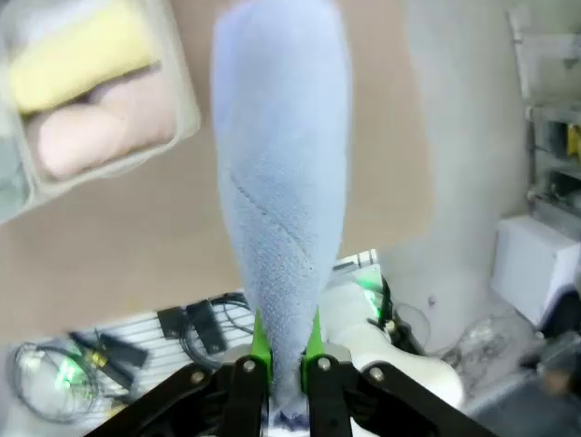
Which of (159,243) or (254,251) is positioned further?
(159,243)

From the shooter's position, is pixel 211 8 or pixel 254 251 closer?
pixel 254 251

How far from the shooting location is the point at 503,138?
5.214ft

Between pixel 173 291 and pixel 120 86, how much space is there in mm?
357

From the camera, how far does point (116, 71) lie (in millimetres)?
349

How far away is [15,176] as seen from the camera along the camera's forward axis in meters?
0.336

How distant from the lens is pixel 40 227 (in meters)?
0.487

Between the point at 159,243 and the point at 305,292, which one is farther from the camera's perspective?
the point at 159,243

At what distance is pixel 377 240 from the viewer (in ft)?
1.976

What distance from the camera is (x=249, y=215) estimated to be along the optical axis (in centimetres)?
13.3

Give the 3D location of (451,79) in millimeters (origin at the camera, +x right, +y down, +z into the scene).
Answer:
(790, -688, 1442)

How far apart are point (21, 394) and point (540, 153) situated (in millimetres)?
2416

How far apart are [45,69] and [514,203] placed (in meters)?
2.183

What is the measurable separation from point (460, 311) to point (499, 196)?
0.757m

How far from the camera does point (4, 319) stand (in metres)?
0.525

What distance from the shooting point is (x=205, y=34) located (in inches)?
17.36

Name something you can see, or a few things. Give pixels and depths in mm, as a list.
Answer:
- yellow roll (77, 51): 311 mm
- pink roll (104, 126): 366 mm
- light-blue cone-folded towel (280, 182): 135 mm

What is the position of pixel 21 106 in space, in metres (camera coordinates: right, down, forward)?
(-0.343, -0.145, 0.317)
